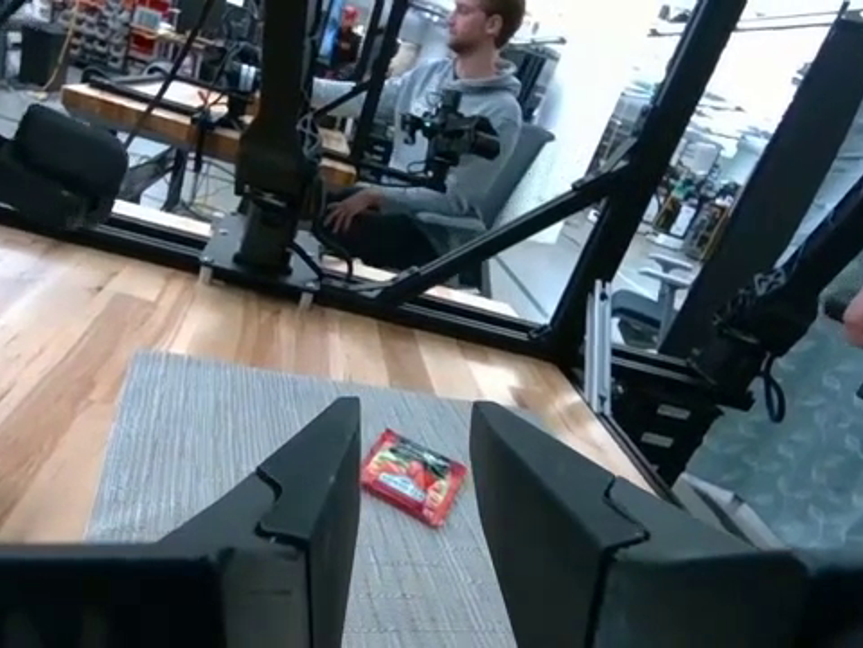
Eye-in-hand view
The forward offset of the red sachet at (412, 476) from the gripper's fingertips along the tool axis is 0.24 meters.
The TCP, moving up or down in the tool frame to center on the red sachet at (412, 476), needs to go 0.17 meters down.
